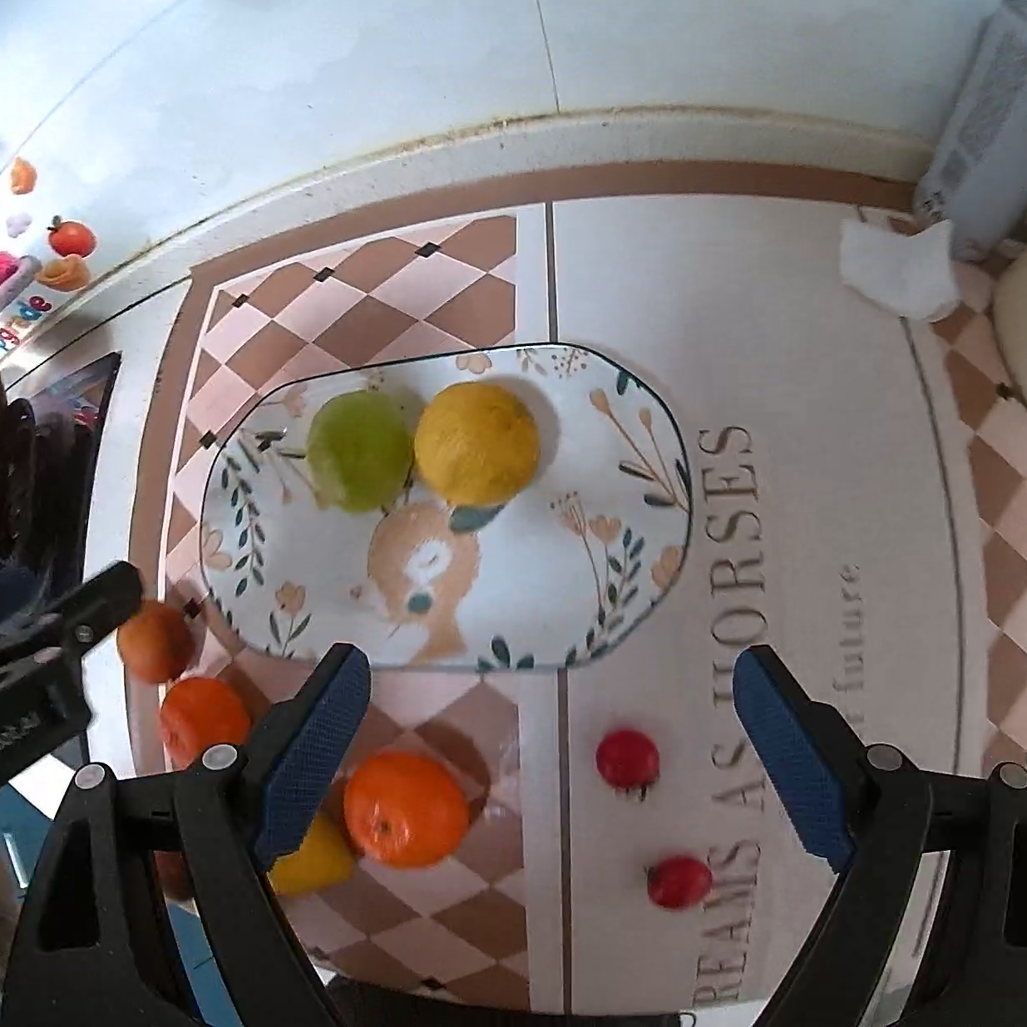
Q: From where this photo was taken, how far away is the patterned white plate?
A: It's about 246 mm away.
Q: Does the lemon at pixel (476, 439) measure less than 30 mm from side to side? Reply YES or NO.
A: NO
